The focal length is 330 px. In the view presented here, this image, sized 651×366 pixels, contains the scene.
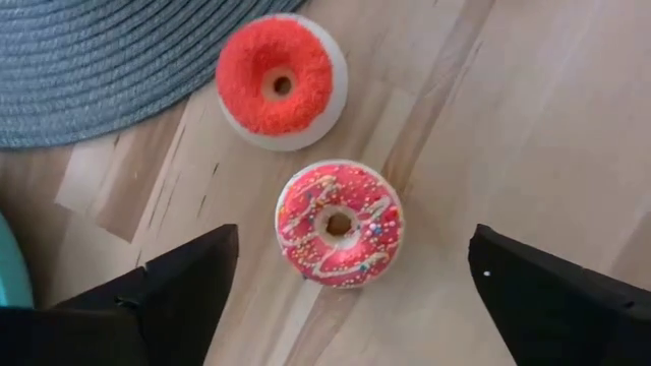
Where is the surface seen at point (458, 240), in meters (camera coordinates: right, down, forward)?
(0.055, 0.023, 0.139)

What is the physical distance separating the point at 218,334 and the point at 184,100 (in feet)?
0.365

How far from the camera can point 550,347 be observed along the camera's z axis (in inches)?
2.85

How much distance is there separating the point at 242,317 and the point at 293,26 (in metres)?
0.127

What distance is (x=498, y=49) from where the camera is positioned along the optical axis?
0.131 m

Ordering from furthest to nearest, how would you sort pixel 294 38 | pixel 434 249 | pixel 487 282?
pixel 434 249, pixel 294 38, pixel 487 282

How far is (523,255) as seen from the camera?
0.082 m

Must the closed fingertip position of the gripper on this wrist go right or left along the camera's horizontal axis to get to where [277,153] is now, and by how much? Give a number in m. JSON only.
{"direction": "left", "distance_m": 0.033}

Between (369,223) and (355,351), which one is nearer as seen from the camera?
(369,223)

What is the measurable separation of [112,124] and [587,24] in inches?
8.08

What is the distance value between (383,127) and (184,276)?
0.098 m

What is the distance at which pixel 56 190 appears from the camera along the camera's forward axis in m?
0.161

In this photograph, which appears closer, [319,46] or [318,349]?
[319,46]

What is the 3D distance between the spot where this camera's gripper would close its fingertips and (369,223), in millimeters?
13

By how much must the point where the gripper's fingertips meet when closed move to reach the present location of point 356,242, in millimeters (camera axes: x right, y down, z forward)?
(1, 2, 16)

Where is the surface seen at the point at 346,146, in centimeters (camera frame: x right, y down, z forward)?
(0.8, -1.7, 14.2)

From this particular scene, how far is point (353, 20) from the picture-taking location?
13.7 cm

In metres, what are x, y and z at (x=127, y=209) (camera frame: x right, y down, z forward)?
(-0.096, 0.011, 0.157)

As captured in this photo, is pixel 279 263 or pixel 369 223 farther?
pixel 279 263

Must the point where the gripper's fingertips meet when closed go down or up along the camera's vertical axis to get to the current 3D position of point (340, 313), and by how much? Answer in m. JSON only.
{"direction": "down", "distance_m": 0.038}

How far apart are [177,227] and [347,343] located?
95 mm

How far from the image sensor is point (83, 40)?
152 millimetres

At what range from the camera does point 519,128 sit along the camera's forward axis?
5.20 inches

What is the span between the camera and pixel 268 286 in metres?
0.151

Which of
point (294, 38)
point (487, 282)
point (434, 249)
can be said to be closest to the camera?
point (487, 282)

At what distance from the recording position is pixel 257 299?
15.3cm
